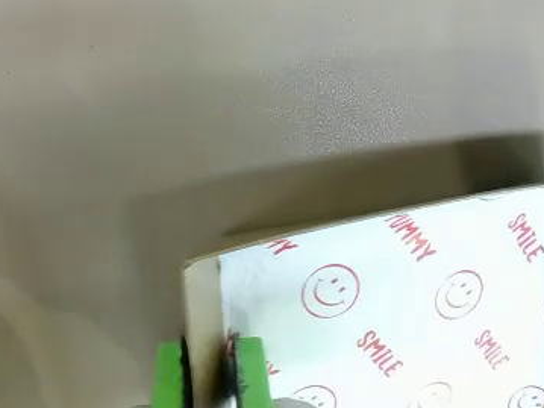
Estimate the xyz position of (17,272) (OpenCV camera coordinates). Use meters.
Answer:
(-0.071, 0.020, 0.143)

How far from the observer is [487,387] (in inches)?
7.44

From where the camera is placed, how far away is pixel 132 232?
5.75 inches

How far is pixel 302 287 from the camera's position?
0.521 ft

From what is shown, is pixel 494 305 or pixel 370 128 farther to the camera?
pixel 494 305

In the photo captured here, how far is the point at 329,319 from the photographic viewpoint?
6.47 inches

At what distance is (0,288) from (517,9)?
0.568 feet

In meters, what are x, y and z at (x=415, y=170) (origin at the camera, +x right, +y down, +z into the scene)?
(0.042, -0.010, 0.157)

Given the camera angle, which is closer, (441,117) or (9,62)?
(9,62)

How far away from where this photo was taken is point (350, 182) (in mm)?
154

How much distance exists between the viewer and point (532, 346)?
18.4 cm

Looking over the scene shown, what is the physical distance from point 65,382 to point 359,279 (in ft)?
0.31

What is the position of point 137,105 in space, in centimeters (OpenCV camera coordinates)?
(-3.4, -2.5, 13.5)

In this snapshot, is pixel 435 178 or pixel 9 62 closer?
pixel 9 62

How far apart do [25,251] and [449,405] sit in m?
0.15

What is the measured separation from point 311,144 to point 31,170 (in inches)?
2.97

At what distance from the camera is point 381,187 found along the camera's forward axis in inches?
6.15

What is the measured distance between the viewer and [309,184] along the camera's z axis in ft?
0.50

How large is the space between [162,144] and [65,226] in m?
0.04

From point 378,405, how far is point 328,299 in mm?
49

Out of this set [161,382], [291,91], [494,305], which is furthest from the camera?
[494,305]

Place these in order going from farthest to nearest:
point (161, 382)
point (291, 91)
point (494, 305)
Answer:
point (494, 305) > point (291, 91) > point (161, 382)

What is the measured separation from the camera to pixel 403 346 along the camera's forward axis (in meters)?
0.17
